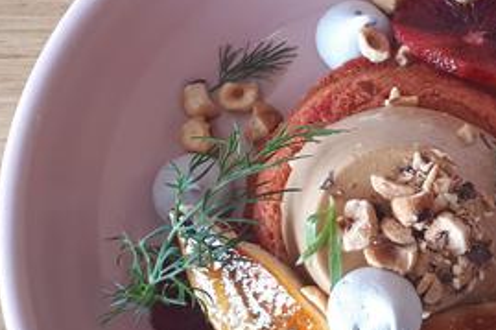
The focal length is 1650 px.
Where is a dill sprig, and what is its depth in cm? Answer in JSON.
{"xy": [200, 220], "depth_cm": 49.8}
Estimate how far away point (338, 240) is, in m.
0.493
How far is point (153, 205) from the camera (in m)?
0.526
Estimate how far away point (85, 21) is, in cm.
49.9
